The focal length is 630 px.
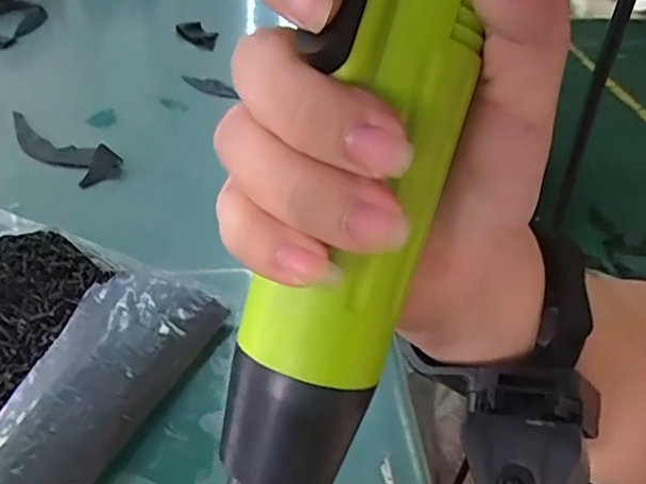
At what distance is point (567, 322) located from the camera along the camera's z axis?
8.40 inches

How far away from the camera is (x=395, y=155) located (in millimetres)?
134

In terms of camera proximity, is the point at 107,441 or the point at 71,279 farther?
the point at 71,279

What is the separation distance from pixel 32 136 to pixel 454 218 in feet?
1.694

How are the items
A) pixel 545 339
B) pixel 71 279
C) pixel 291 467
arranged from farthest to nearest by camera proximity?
1. pixel 71 279
2. pixel 545 339
3. pixel 291 467

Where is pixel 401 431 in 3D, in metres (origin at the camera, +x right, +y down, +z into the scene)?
(0.042, 0.102, 0.343)

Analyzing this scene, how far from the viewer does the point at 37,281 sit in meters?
0.394

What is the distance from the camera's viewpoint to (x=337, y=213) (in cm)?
13.7

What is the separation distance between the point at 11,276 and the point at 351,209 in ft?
1.090

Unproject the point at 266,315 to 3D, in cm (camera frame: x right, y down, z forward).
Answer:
(-1.4, 1.9, 15.9)

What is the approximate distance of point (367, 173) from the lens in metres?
0.137

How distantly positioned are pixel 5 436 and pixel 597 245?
1.685m

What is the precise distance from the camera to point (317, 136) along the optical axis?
13.5cm

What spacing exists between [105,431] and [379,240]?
24.9 cm

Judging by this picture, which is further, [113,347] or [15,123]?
[15,123]

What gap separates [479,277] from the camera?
0.619 feet

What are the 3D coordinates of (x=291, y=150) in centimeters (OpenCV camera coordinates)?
(-0.7, -2.0, 14.0)

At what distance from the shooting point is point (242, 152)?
0.147 meters

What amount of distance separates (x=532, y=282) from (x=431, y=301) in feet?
0.126

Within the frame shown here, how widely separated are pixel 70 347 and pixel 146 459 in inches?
3.00

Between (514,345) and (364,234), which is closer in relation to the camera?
(364,234)

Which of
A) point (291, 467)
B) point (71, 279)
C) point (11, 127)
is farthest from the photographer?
point (11, 127)

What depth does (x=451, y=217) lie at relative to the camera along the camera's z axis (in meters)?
0.176
